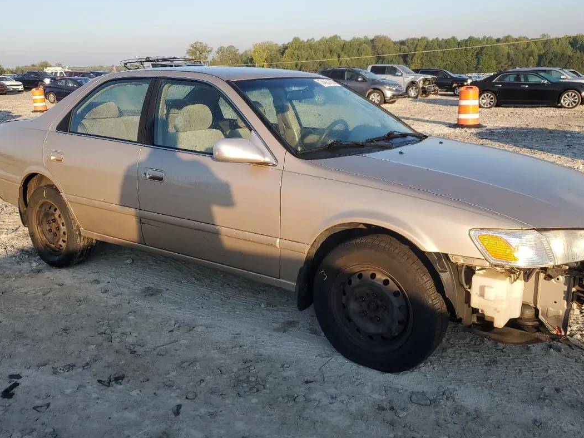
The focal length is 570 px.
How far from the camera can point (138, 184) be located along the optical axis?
13.3 feet

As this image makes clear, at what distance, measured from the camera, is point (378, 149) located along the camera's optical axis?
11.9ft

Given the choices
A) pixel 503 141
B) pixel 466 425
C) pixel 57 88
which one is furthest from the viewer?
pixel 57 88

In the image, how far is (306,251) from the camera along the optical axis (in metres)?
3.32

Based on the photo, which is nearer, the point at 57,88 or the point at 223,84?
the point at 223,84

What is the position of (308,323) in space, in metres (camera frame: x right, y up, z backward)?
(0.11, -0.71, -3.88)

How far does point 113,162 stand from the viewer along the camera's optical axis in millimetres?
4203

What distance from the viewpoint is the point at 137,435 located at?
2.71 meters

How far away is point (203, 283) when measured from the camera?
15.0 ft

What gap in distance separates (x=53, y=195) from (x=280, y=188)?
2.39m

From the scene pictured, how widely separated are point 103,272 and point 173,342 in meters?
1.54

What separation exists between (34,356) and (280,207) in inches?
69.3

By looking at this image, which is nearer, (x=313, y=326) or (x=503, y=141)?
(x=313, y=326)

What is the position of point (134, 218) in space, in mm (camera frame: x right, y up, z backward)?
(-1157, 4, -4167)

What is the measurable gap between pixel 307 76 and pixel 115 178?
1647 millimetres

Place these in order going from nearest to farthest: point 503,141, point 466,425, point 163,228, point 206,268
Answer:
point 466,425 → point 163,228 → point 206,268 → point 503,141

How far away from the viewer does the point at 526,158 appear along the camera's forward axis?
12.9ft

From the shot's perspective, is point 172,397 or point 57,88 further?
point 57,88

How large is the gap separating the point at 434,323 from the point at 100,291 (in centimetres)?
271

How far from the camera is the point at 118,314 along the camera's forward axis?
4.06 m

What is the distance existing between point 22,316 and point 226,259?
1565 mm

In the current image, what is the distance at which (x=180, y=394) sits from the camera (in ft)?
10.0

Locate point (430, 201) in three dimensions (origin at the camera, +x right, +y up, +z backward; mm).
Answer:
(714, 92, -2909)
